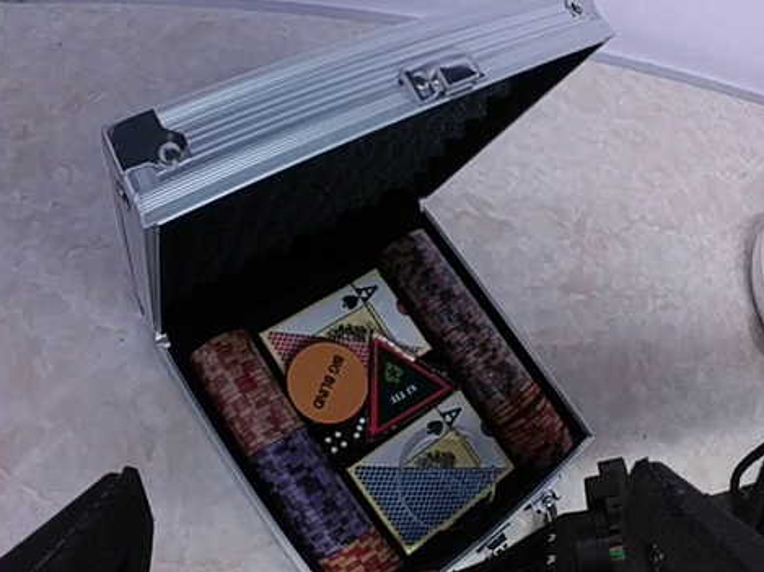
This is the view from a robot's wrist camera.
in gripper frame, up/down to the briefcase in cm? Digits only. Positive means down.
-4
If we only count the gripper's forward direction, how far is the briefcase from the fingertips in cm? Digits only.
10
